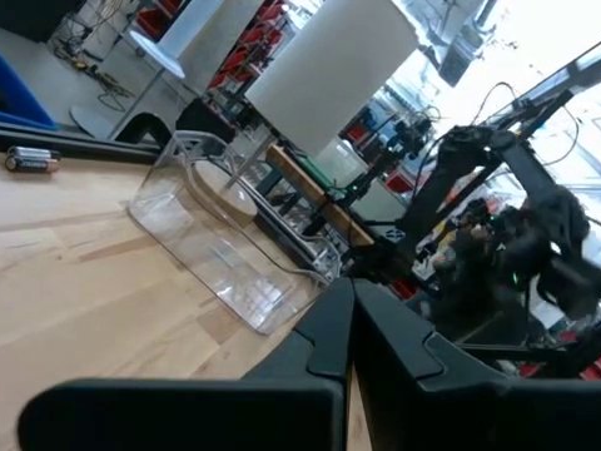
The distance between the lens and point (16, 113) is 2014 mm.
Point (277, 138) sits 665 mm from the camera.
The vector from point (16, 113) to point (25, 55) has a length of 1545 mm.
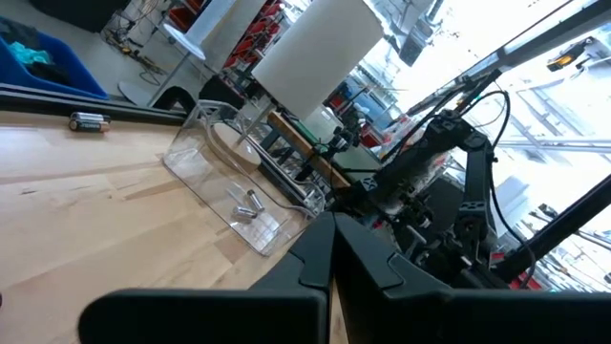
The distance between the lens and point (45, 83) is 1546 mm.
Point (30, 29) sits 1819 mm from the camera.
The vector from point (295, 110) to point (565, 75) has a length of 3766 mm.
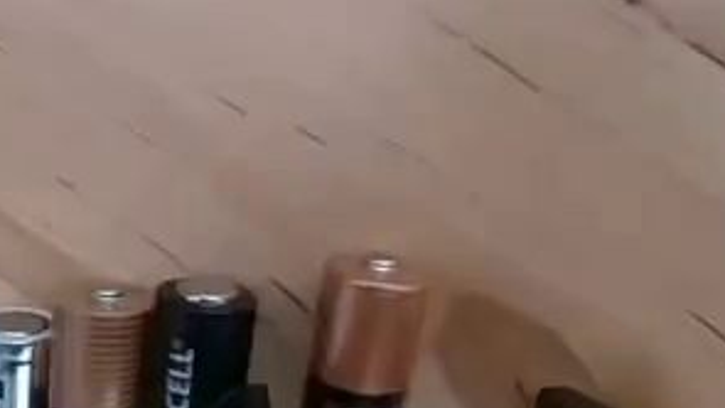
The distance between the lens and point (11, 355) is 112 mm.
Point (28, 119) sits 117 mm from the camera.
The vector from point (446, 15) to point (215, 337) has a length of 51 mm.
